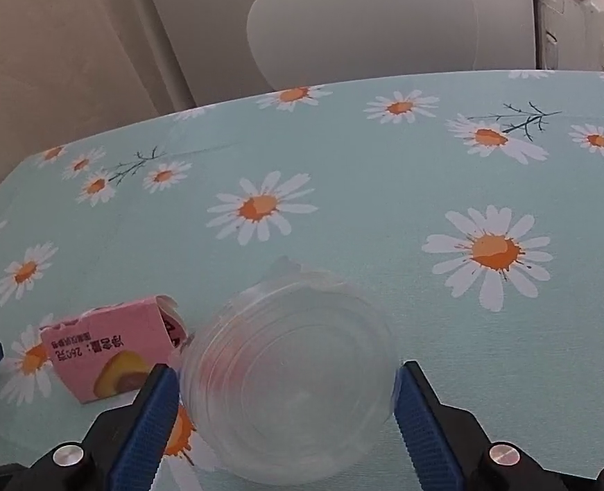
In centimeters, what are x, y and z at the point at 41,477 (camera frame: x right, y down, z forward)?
(-4.9, 4.4, 6.1)

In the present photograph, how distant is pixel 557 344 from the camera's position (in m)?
0.138

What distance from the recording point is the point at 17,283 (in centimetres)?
26.0

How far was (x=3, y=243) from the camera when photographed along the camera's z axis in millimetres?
315

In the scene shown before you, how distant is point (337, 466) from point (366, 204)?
0.455 feet

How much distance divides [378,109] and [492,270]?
170 millimetres

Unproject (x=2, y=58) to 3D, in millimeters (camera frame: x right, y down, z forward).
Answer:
(-401, -262, 433)

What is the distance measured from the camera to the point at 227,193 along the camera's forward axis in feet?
0.873

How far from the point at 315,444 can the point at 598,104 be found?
299 millimetres

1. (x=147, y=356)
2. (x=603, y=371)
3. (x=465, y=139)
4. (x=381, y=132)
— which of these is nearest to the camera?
(x=603, y=371)

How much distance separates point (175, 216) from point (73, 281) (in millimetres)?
79

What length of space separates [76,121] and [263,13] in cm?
36.3

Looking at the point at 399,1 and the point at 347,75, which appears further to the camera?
the point at 347,75

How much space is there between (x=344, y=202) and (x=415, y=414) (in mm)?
145

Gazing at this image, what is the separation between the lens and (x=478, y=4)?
86.9 cm

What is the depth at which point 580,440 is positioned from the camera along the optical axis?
0.110 meters

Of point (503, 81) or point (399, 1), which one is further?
point (399, 1)

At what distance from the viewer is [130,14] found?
0.922 m

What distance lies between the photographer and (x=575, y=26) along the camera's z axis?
66.2cm

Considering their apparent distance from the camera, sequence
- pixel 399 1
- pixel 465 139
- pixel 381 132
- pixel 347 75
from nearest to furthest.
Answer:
pixel 465 139, pixel 381 132, pixel 399 1, pixel 347 75

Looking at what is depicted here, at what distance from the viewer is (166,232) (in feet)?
0.827

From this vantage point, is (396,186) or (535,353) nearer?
(535,353)

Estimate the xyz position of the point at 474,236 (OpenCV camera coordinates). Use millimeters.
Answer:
(81, -5, 189)
